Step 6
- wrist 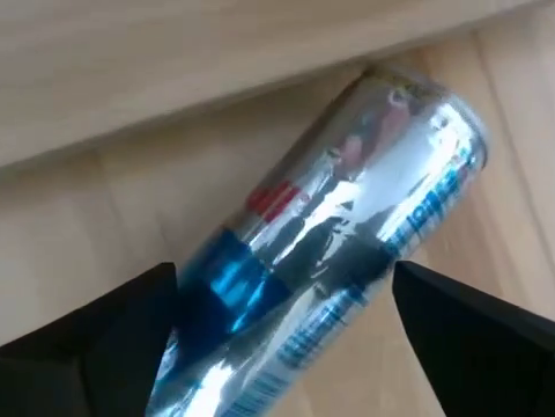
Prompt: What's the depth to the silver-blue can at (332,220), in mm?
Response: Close to 104 millimetres.

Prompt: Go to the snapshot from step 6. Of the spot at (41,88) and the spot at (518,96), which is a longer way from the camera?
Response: The spot at (518,96).

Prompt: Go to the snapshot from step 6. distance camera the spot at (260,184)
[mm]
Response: I'd say 118 millimetres.

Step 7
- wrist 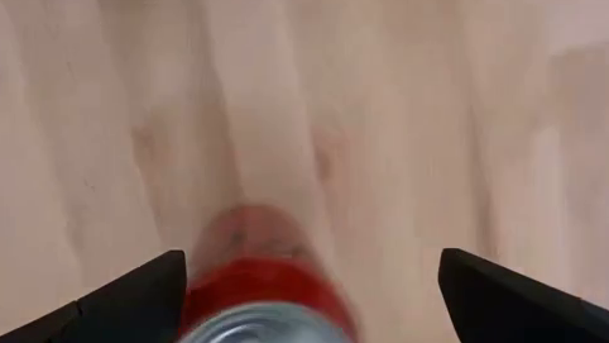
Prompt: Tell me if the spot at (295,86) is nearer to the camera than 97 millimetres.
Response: no

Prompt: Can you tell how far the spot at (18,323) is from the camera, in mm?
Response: Its depth is about 213 millimetres.

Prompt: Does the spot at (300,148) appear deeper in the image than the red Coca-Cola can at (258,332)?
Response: yes

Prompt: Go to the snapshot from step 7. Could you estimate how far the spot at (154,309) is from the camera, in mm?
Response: I'd estimate 83 millimetres.

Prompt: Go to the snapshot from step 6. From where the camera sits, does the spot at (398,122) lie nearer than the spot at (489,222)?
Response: yes

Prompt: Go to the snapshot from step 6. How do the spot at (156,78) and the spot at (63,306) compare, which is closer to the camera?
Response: The spot at (156,78) is nearer the lens.

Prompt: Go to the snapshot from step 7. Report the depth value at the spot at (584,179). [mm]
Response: About 247 millimetres from the camera.

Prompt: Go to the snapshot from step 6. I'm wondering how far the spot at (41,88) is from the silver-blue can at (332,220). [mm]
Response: About 96 millimetres, straight-line.

